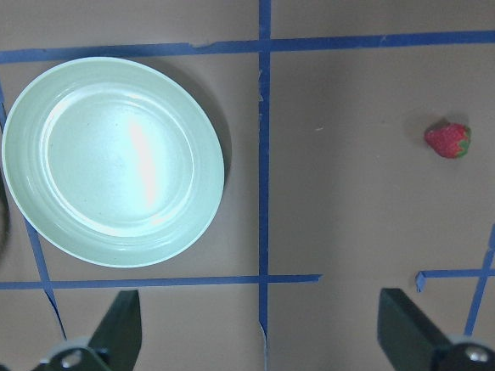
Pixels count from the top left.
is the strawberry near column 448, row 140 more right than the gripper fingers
yes
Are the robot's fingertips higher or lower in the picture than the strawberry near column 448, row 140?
lower
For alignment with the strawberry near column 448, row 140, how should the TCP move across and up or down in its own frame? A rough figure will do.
right: 17 centimeters / up: 5 centimeters
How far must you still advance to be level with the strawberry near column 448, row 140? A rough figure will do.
roughly 20 centimeters
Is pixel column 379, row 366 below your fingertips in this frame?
yes
